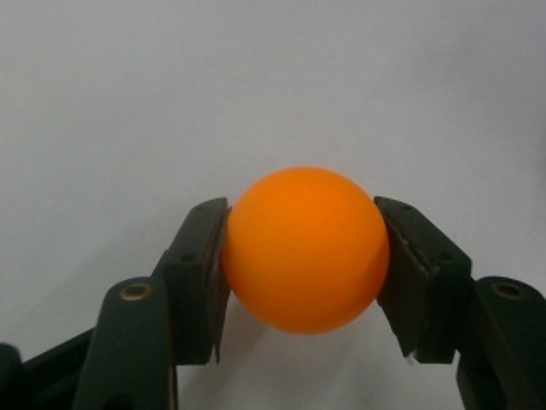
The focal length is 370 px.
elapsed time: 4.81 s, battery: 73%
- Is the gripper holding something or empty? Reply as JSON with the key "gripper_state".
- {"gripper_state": "holding something"}
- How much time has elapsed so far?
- The elapsed time is 4.81 s.
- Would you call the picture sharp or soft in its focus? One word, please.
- Soft
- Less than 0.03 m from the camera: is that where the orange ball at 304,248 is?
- no
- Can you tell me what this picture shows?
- A dark two-fingered gripper is holding a smooth orange ball in front of a plain, pale grey-white surface.
